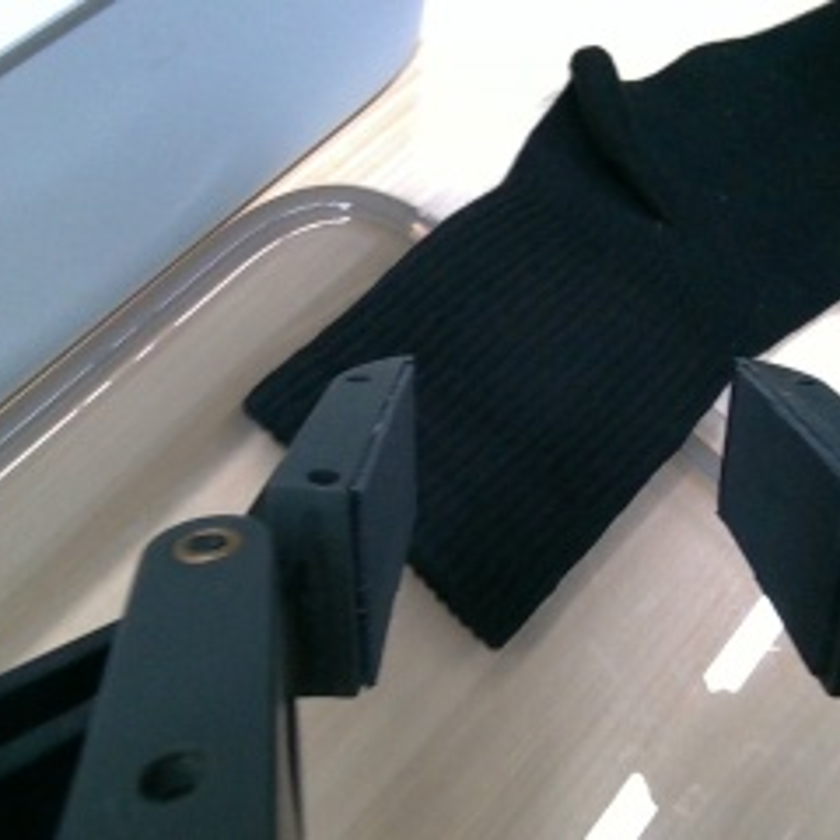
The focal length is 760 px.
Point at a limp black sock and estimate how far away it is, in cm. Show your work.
Position in the image: (726, 187)
Opposite edges: (575, 62), (801, 320)
Span in the image = √((801 - 575)² + (320 - 62)²) = 343 px
True span ≈ 9.1 cm
Distance from the camera = focal length · true span / span in the image = 760 · 9.1 / 343 = 20.2 cm
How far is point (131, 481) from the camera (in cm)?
16.0
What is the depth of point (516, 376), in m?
0.174
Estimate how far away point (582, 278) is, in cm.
18.7
